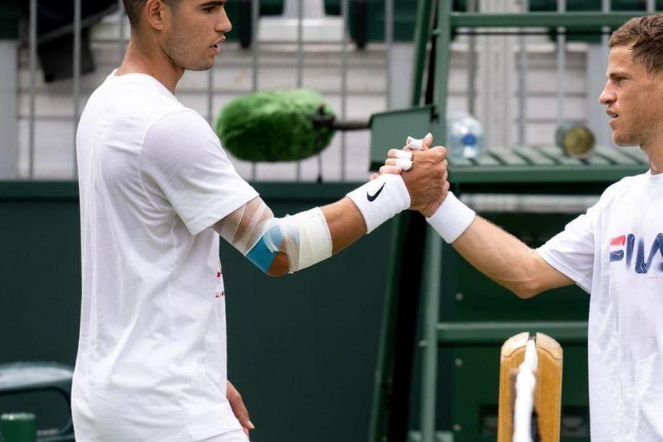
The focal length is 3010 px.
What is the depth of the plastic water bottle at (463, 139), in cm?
1039.8
